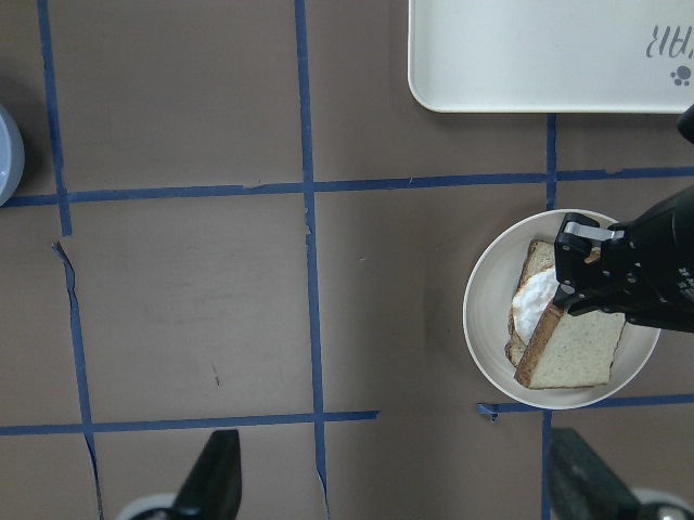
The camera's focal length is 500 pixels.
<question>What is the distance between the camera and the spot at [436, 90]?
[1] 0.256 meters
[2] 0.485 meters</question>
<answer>2</answer>
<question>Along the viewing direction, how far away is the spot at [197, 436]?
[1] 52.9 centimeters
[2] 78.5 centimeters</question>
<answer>1</answer>
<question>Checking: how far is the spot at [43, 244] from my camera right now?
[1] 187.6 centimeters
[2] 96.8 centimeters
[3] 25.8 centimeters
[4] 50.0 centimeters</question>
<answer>4</answer>
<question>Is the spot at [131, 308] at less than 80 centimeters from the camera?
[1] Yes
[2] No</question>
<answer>1</answer>
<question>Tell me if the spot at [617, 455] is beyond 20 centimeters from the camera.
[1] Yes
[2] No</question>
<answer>1</answer>
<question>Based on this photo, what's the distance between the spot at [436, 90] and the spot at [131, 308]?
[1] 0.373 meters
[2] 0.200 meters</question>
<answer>1</answer>
